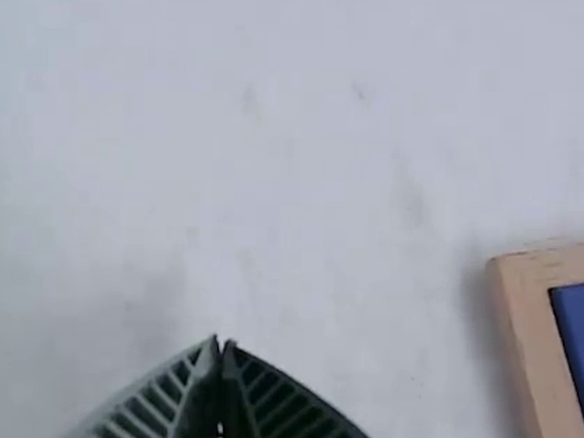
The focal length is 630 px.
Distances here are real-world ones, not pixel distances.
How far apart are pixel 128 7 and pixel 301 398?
0.345 feet

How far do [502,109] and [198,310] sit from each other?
0.282 ft

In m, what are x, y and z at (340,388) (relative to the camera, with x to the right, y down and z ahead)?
(0.011, 0.038, 0.143)

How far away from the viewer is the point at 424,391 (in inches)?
5.63

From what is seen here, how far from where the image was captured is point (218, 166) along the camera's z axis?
5.97 inches

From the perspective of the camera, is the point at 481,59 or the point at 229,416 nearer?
the point at 229,416

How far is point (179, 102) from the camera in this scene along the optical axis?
6.06 inches

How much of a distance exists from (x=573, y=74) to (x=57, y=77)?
124 millimetres

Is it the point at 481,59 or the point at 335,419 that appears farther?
the point at 481,59

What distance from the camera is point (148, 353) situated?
0.143m

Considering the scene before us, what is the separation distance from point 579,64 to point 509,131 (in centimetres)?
2.4

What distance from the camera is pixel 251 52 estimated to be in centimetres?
15.7

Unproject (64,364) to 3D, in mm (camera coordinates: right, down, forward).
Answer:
(-52, 34, 142)

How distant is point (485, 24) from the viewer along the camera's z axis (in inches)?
6.31

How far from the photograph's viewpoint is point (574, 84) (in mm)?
158

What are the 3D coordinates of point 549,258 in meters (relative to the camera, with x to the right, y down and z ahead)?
(0.055, 0.009, 0.140)

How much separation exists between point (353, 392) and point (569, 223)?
63 millimetres

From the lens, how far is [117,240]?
14.8cm

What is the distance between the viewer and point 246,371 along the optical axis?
0.119 meters
